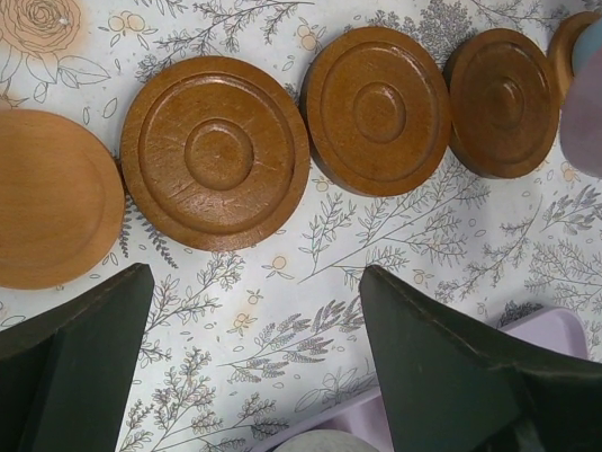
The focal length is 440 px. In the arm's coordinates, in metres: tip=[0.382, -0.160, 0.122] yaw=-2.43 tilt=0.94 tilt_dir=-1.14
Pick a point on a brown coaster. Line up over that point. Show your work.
Brown coaster: pixel (216, 159)
Where the gripper would land: (189, 253)
Gap right in the picture ≈ 0.013 m
Gap up in the picture ≈ 0.053 m
Picture right, in the arm's axes = (cos(yaw), sin(yaw)) = (cos(-2.43), sin(-2.43)) = (-0.757, -0.653)
Picture up, in the arm's axes = (-sin(yaw), cos(yaw)) = (0.653, -0.757)
Move = gap right × picture right + gap up × picture up = 0.013 × (-0.757, -0.653) + 0.053 × (0.653, -0.757) = (0.025, -0.049) m
New position = tip + move = (0.382, -0.160) + (0.025, -0.049) = (0.407, -0.209) m
Distance to move = √(0.025² + (-0.049)²) = 0.055 m
Already lined up (within 0.02 m)? 0.055 ≥ 0.02, so no
